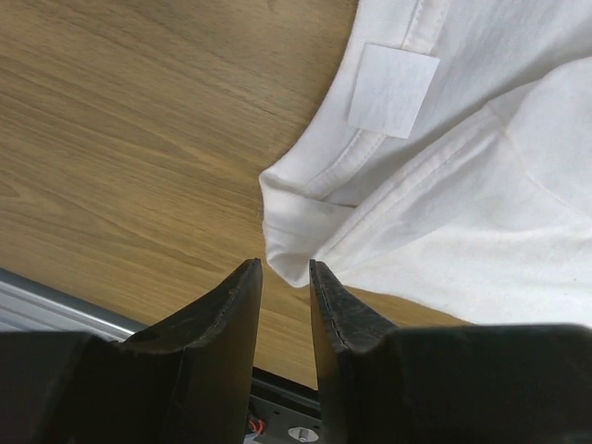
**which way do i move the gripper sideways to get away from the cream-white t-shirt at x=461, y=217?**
Left.

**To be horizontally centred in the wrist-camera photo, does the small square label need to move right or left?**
Left.

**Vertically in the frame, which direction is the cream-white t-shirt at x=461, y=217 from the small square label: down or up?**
Down.

